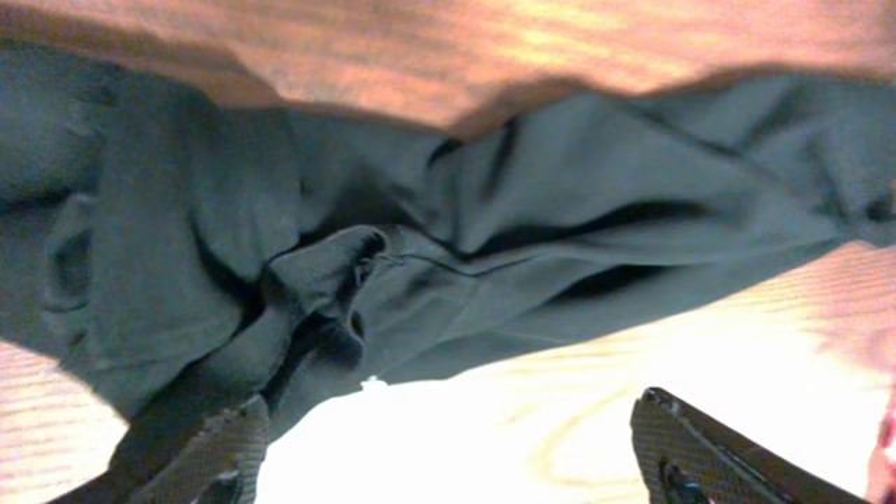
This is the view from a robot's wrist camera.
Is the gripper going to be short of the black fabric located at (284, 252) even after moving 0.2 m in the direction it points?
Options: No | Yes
No
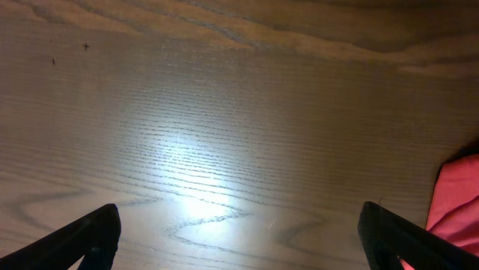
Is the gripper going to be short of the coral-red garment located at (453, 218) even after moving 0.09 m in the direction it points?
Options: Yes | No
Yes
